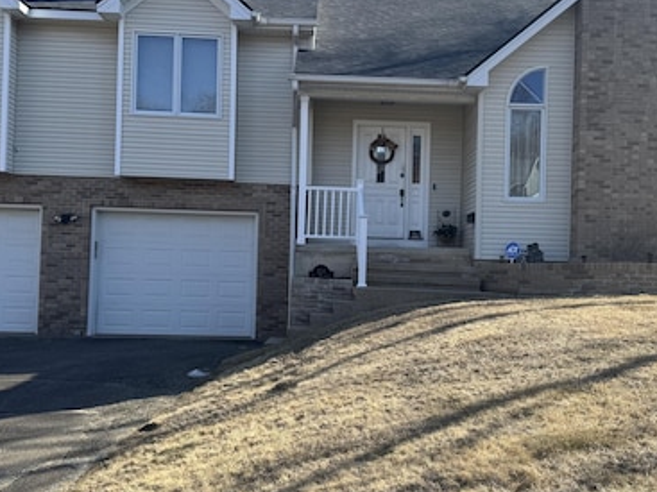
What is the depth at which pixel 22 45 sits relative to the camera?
48.2ft

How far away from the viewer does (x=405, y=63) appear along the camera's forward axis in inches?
561

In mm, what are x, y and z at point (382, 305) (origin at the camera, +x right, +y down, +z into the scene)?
(738, 807, 11352)

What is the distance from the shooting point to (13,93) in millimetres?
14482

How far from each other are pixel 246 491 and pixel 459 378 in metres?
2.15

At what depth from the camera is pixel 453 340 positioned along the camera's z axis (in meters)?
7.57

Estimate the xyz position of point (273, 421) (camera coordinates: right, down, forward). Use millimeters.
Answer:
(-414, 1319, 6263)

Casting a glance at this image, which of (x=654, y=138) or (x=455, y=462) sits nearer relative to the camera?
(x=455, y=462)

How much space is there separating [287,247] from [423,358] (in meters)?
7.77

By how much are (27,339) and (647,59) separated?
36.6 ft

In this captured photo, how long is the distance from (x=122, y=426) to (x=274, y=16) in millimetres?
9161

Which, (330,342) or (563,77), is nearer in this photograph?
(330,342)

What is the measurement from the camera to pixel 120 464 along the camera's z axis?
6.04 metres

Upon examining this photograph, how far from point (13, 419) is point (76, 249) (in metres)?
7.00

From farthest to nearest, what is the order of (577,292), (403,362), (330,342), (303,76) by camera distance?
(303,76) → (577,292) → (330,342) → (403,362)

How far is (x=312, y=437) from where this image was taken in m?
5.55

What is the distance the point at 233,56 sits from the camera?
1431cm

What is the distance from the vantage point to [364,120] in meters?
15.2

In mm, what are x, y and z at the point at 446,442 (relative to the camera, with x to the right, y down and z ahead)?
(708, 1177, 4949)

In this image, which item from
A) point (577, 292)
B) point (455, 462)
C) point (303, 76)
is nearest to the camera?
point (455, 462)

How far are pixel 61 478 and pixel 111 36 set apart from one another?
10.4 meters

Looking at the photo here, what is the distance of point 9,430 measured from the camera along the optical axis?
7.48 metres
